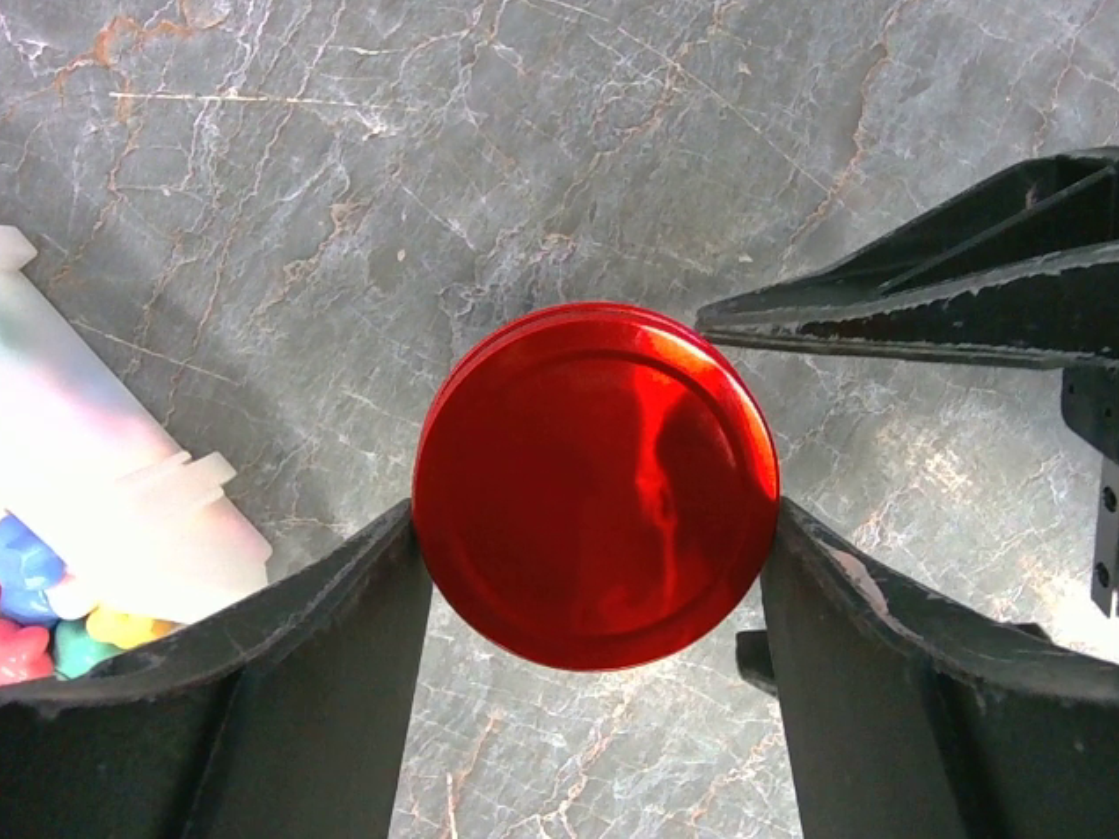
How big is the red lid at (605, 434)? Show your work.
True size ≈ 6.2 cm
Opposite edges: (567, 666), (627, 307)
Apparent size = √((627 − 567)² + (666 − 307)²) = 364 px
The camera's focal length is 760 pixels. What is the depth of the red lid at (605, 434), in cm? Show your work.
Distance from the camera = focal length × true size ÷ apparent size = 760 × 6.2 ÷ 364 = 12.9 cm
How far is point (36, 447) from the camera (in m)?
0.18
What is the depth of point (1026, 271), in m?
0.11
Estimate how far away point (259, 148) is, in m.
0.23
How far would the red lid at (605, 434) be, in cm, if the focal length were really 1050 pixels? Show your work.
Distance from the camera = focal length × true size ÷ apparent size = 1050 × 6.2 ÷ 364 = 17.9 cm
